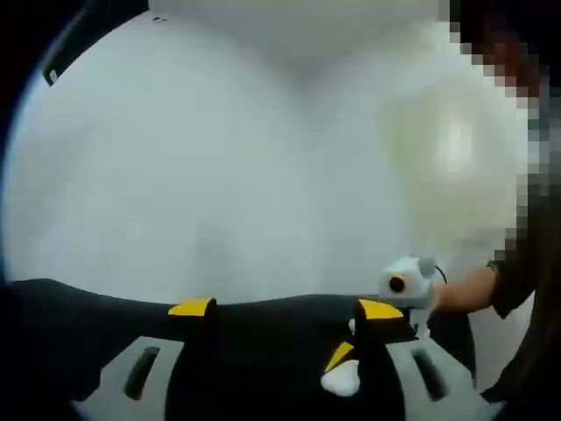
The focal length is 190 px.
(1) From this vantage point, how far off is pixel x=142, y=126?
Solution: approx. 47.9 centimetres
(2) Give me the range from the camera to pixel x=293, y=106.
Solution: approx. 108.7 centimetres
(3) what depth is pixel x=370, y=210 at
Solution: approx. 80.0 centimetres
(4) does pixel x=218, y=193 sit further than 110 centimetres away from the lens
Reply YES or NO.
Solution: NO
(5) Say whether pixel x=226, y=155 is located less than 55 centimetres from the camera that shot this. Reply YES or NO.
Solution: NO
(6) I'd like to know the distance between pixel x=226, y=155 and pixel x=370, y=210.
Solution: approx. 68.3 centimetres
